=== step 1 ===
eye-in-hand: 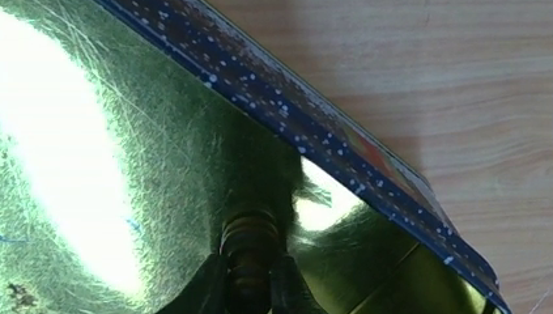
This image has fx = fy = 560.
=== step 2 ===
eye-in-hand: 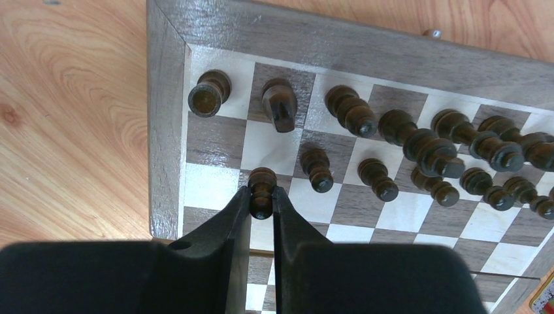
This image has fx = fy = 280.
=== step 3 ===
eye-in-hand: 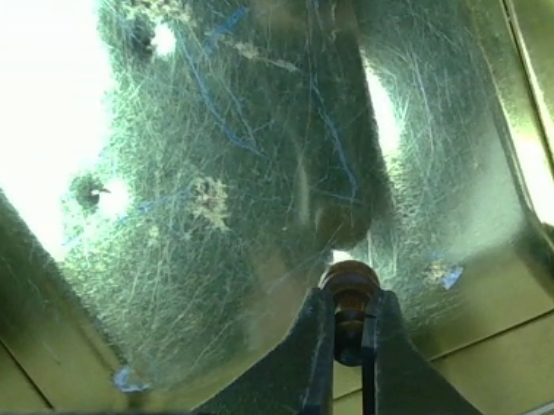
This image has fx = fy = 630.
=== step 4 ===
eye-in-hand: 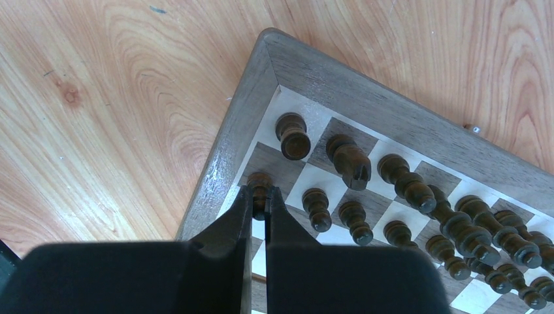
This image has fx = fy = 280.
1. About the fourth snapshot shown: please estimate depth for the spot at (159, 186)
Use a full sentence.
The scene depth at the spot at (159, 186) is 7.6 in.
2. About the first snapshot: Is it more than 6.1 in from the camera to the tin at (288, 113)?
nope
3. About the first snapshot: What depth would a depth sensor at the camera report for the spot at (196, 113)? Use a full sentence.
The scene depth at the spot at (196, 113) is 5.4 in.
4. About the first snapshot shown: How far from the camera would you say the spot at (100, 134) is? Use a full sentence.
From the lens, the spot at (100, 134) is about 5.4 in away.
